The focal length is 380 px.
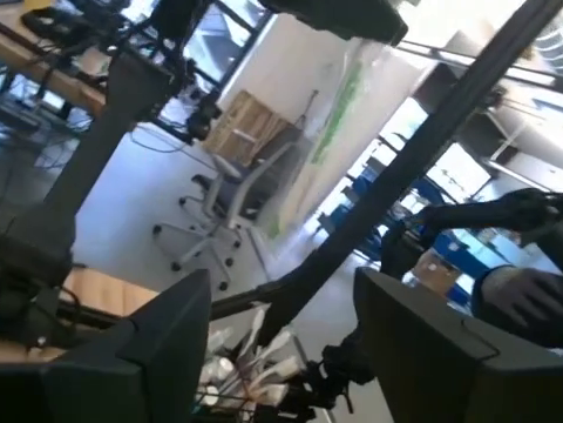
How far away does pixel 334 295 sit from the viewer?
3.746m

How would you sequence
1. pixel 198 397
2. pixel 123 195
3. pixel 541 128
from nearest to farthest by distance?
pixel 198 397
pixel 123 195
pixel 541 128

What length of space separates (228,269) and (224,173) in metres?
0.788

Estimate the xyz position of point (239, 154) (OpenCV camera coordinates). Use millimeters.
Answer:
(-488, -654, 4371)

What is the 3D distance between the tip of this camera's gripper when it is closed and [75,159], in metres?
0.438

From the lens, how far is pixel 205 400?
0.483 metres

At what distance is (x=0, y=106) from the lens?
2201 millimetres

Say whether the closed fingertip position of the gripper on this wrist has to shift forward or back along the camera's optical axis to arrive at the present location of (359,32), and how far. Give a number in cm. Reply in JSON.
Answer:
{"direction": "forward", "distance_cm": 9.8}

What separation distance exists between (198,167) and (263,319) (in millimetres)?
3752

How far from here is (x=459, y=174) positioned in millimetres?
4874

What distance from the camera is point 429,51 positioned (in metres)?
3.533

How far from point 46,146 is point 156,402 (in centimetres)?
273.5

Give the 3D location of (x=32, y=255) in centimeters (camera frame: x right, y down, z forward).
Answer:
(-28.8, 5.1, 41.5)

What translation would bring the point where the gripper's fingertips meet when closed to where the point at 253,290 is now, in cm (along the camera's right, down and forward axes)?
(-4.5, 10.1, 47.0)

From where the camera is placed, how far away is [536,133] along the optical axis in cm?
453.8

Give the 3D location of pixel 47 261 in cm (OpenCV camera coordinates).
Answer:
(-27.4, 5.9, 42.3)

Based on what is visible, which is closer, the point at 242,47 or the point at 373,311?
the point at 373,311

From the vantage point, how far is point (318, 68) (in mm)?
4155

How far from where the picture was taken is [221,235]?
10.343ft

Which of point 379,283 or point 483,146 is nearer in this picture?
point 379,283

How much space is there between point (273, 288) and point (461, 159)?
190.64 inches

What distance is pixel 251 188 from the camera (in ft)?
7.933

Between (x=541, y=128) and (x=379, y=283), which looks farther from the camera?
(x=541, y=128)

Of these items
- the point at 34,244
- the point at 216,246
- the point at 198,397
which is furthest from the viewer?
the point at 216,246

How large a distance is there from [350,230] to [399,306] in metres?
0.483

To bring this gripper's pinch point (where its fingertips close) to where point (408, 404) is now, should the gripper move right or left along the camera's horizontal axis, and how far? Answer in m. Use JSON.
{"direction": "right", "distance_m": 0.025}

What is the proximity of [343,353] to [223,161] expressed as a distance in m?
1.867
